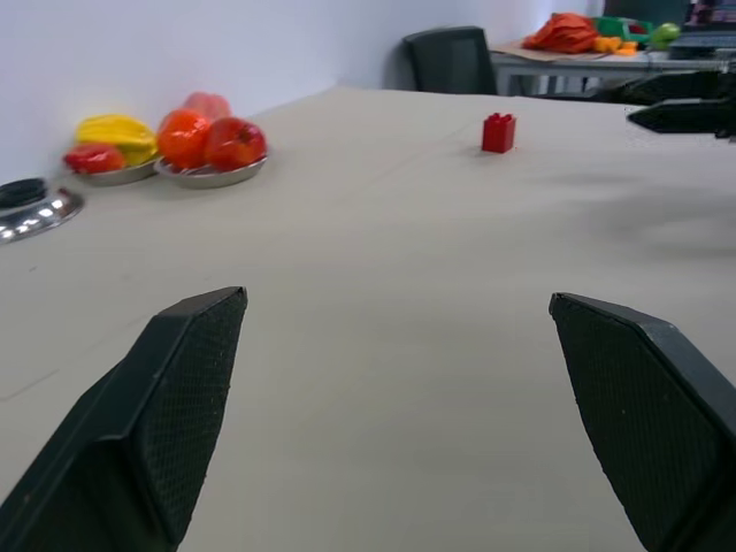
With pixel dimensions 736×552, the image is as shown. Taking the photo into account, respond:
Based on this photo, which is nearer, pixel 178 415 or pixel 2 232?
pixel 178 415

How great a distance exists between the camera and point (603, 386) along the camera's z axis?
0.081 meters

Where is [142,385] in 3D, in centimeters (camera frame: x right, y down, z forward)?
(-3.1, 1.5, 6.1)

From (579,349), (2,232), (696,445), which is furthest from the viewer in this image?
(2,232)

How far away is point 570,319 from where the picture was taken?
0.094 m

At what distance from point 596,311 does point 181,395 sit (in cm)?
7.4

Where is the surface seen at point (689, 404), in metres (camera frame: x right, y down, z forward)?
(0.044, 0.017, 0.061)

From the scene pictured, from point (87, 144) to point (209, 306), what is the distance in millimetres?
607

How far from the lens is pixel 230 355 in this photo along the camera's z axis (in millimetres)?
94

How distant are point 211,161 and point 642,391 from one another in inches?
21.89

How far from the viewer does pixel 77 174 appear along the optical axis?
55.3cm

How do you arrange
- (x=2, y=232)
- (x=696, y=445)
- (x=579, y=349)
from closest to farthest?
(x=696, y=445) → (x=579, y=349) → (x=2, y=232)

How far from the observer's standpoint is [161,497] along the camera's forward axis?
6.3 centimetres

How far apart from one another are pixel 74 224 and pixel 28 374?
25.9 centimetres

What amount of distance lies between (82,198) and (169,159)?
4.30 inches

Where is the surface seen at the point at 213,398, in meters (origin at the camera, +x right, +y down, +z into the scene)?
(-0.028, 0.022, 0.082)

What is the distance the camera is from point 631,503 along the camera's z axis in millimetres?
72

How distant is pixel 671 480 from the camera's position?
0.212 feet

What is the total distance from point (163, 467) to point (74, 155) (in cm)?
60.9

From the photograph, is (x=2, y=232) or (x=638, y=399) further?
(x=2, y=232)

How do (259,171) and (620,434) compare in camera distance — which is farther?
(259,171)

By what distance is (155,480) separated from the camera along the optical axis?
0.200 feet

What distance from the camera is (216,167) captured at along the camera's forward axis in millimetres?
550
